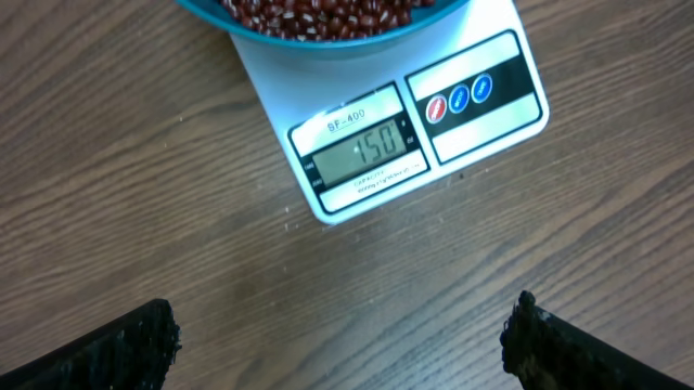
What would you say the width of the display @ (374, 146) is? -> 0.021 metres.
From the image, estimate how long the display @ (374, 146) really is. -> 0.052 metres.
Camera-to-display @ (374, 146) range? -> 0.205 metres.
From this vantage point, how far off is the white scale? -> 0.203 metres.
